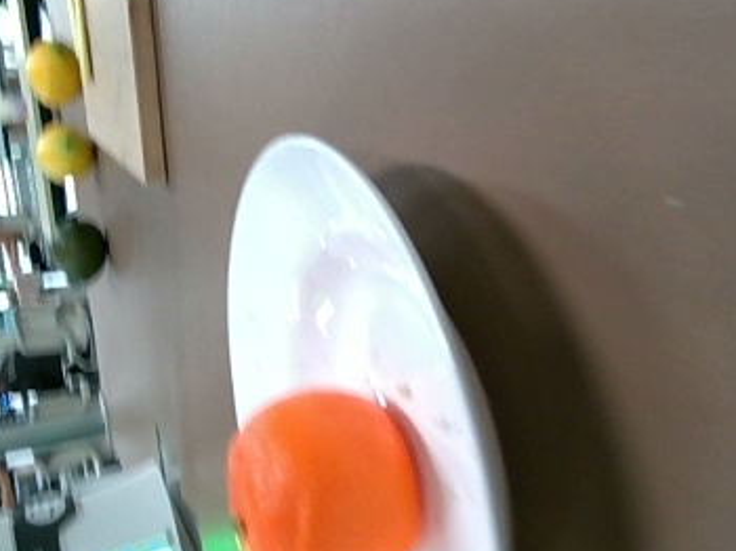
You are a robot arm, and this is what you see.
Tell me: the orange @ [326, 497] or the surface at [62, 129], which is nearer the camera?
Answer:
the orange @ [326, 497]
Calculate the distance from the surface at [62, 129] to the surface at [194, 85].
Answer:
0.533 metres
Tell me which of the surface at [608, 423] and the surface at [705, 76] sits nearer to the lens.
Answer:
the surface at [705, 76]
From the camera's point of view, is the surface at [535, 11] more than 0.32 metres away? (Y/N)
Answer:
N
